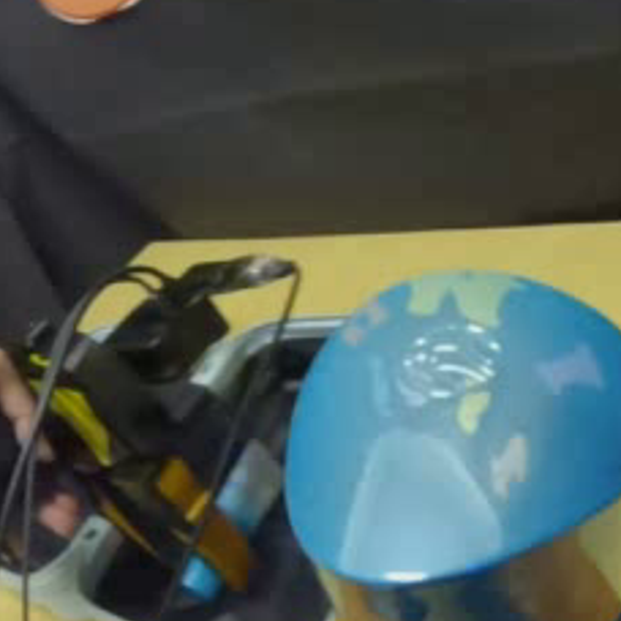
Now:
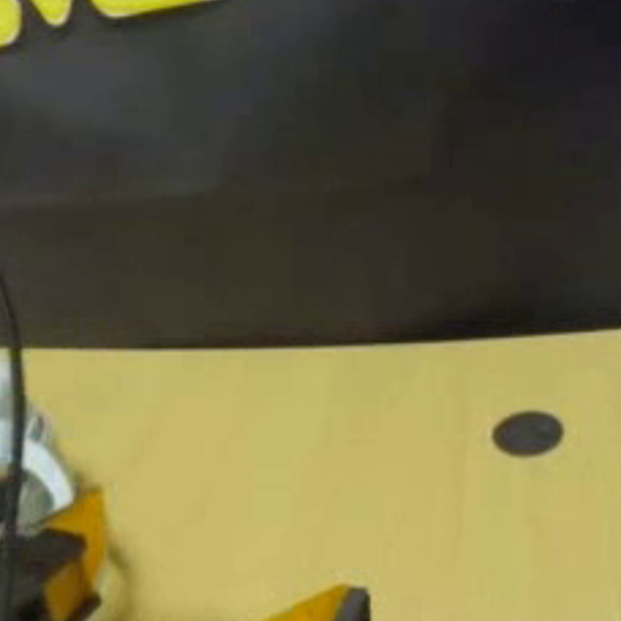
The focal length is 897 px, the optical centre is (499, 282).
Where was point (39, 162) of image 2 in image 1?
[408, 35]
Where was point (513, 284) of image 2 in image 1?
out of view
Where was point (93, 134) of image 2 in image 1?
[474, 1]
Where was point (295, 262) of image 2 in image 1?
out of view
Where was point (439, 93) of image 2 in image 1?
out of view
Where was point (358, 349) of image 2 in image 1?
out of view
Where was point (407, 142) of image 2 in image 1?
out of view
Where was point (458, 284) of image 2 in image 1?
out of view
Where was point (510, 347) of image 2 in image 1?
out of view
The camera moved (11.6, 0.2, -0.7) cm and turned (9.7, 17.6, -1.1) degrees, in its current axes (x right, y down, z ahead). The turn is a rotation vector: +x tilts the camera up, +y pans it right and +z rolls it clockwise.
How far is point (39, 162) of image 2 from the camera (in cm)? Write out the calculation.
In image 1: (408, 35)
Lens distortion: too large to triangulate
Depth by eye ~ 75.9 cm
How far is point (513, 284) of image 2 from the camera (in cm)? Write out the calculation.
In image 1: out of view, so can't triangulate
Depth by eye ~ 79.6 cm
